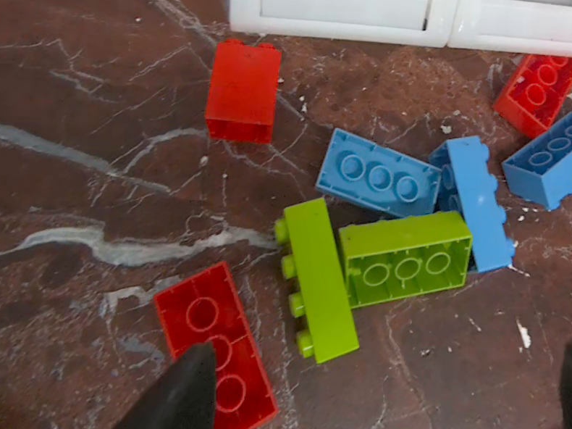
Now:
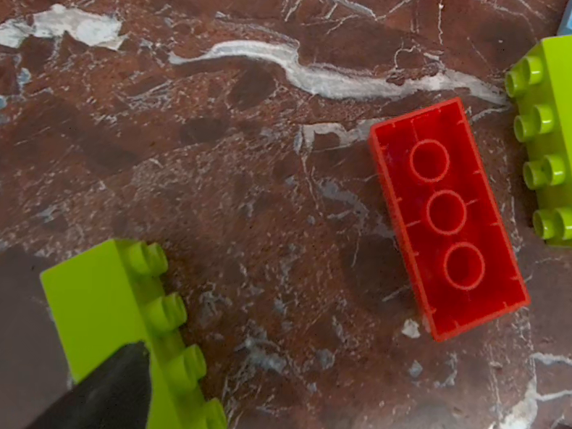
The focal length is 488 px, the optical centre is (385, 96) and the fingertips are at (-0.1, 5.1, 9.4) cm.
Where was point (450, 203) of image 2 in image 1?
[219, 344]
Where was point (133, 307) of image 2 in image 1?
out of view
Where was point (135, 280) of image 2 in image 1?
out of view
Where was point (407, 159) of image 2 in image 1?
[183, 317]
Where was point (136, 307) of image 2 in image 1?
out of view
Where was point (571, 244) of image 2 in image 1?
[311, 360]
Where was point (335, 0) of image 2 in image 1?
[135, 182]
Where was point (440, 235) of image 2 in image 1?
[211, 371]
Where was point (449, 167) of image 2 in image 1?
[218, 316]
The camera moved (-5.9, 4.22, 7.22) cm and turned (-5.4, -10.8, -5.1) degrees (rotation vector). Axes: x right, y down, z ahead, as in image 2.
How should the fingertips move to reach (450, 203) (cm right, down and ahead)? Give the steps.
Same point in image 1: (219, 344)
Lens distortion: small
Corrected for the turn = (219, 344) rotated by (5.4, 10.8, 5.1) degrees = (304, 268)
Parallax in x = 304 − 450 = -146 px
Pixels from centre = 304 − 385 = -81 px
Depth = (focal length × move right − pixels from centre × move ahead) / parallax = (488 × (-5.9) − (-81) × 7.22) / (-146) = (-2879.2 − (-584.82)) / (-146) = -2294.38 / (-146) = 15.7 cm
Right of the camera ≈ 2.1 cm
Down from the camera ≈ 3.2 cm
Offset = (right, down, depth) − fingertips = (2.1, 3.2, 15.7) − (-0.1, 5.1, 9.4) = (2.2, -1.9, 6.3) cm
Would closing now pinch that exact spot? no
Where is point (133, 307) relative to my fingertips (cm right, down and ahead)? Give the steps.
Same point in image 1: out of view, so can't triangulate
Depth ≈ 13.0 cm
Right of the camera ≈ -6.7 cm
Down from the camera ≈ 5.3 cm
Offset = (right, down, depth) − fingertips = (-6.7, 5.3, 13.0) − (-0.1, 5.1, 9.4) = (-6.6, 0.2, 3.6) cm
Would closing now pinch that exact spot? no
